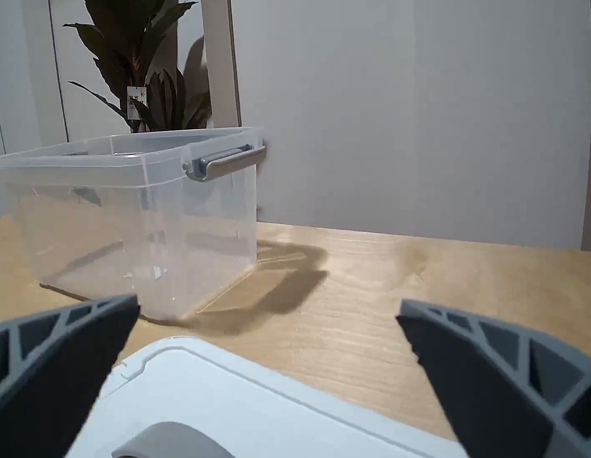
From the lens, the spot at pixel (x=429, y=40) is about 120.2 cm away.
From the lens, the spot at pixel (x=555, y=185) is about 118.5 cm away.
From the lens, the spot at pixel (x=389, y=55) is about 141.4 cm away.
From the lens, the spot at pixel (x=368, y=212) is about 165.4 cm away.
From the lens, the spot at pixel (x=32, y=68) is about 208.8 cm away.
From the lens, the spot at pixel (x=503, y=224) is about 129.3 cm away.
